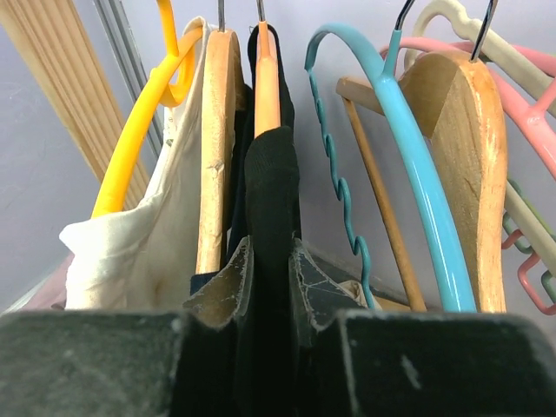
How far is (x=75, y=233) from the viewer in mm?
120

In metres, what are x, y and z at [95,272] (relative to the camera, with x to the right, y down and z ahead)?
(-0.067, 0.023, 0.124)

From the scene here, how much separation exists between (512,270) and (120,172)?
47.5 centimetres

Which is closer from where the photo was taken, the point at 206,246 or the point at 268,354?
the point at 268,354

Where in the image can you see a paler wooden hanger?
(218, 130)

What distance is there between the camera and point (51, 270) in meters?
0.713

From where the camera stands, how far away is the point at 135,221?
0.457 feet

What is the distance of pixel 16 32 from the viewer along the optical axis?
0.208m

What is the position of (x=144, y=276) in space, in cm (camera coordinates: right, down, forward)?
(-6.2, 3.1, 15.8)

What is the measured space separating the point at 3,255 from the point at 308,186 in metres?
0.575

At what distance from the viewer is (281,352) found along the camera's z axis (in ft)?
0.356

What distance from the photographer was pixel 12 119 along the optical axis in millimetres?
543

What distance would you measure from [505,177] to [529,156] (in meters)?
0.243

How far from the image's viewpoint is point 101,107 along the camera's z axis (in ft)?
0.902

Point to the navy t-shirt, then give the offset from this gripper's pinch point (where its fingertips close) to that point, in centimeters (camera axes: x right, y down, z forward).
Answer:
(270, 174), offset (-0.1, -3.1, -1.6)

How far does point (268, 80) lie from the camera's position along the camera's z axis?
0.167 m

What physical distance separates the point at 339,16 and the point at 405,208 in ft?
0.832

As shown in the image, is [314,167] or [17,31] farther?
[314,167]

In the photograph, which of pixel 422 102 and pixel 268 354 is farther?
pixel 422 102
